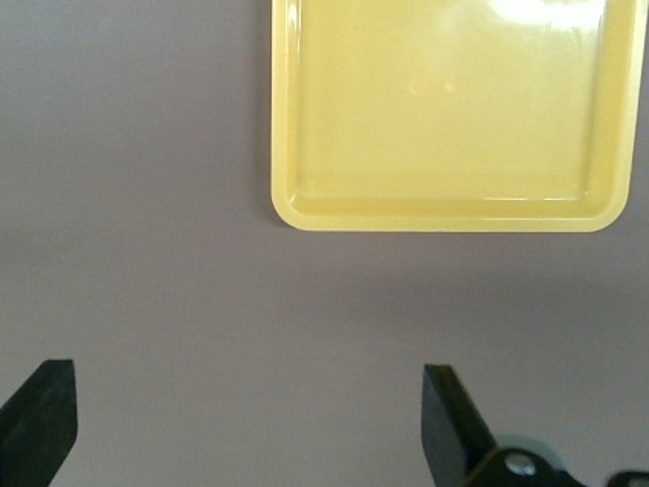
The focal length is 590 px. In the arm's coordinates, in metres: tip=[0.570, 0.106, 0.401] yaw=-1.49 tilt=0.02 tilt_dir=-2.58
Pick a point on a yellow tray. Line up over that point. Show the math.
Yellow tray: pixel (458, 70)
Spot straight below the gripper: (273, 171)
Error right in the picture ≈ 0.174 m
Error up in the picture ≈ 0.088 m
Picture right, in the arm's axes = (cos(yaw), sin(yaw)) = (cos(-1.49), sin(-1.49)) = (0.081, -0.997)
Picture up, in the arm's axes = (-sin(yaw), cos(yaw)) = (0.997, 0.081)
Move = error right * picture right + error up * picture up = 0.174 * (0.081, -0.997) + 0.088 * (0.997, 0.081) = (0.102, -0.166) m
Goal = tip + move = (0.570, 0.106) + (0.102, -0.166) = (0.672, -0.060) m
Length of the move = sqrt(0.102^2 + (-0.166)^2) = 0.195 m
Already lined up (within 0.02 m)? 0.195 >= 0.02, so no
